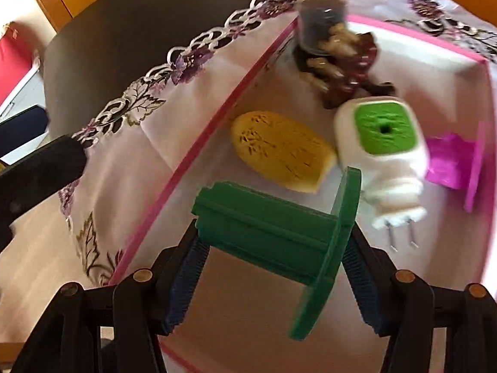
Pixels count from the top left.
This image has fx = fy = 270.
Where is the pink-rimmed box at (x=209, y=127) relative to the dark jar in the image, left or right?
left
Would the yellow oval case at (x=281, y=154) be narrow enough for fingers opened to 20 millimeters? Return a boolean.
false
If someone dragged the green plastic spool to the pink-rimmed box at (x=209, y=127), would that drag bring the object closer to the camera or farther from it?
farther
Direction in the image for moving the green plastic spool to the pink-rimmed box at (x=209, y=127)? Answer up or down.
up
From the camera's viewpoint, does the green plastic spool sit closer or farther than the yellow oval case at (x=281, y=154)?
closer
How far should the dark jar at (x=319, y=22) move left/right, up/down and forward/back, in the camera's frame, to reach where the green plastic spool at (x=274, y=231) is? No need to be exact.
37 millimeters left, then 134 millimeters down, then 100 millimeters back
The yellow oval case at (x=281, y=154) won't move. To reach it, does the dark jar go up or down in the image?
down
